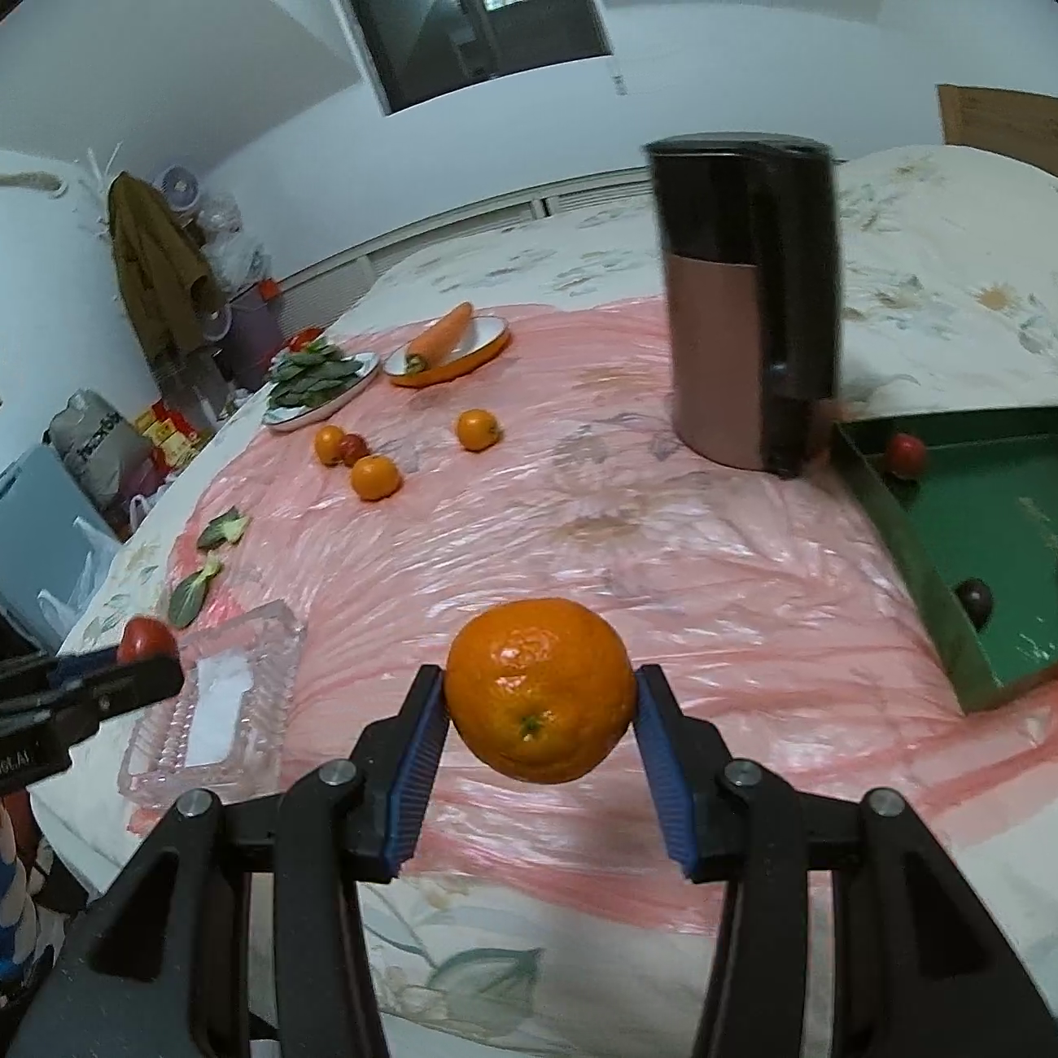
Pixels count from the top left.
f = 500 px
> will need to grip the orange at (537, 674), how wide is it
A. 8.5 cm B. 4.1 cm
B
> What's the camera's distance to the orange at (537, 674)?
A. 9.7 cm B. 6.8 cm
A
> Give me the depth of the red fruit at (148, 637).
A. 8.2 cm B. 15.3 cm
B
